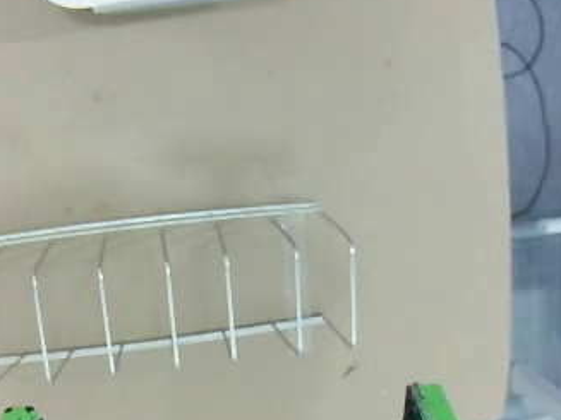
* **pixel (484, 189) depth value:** 48 centimetres.
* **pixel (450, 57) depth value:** 46 centimetres.
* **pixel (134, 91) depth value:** 42 centimetres.
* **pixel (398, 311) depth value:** 48 centimetres.
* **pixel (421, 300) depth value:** 48 centimetres.
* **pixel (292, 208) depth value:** 45 centimetres.
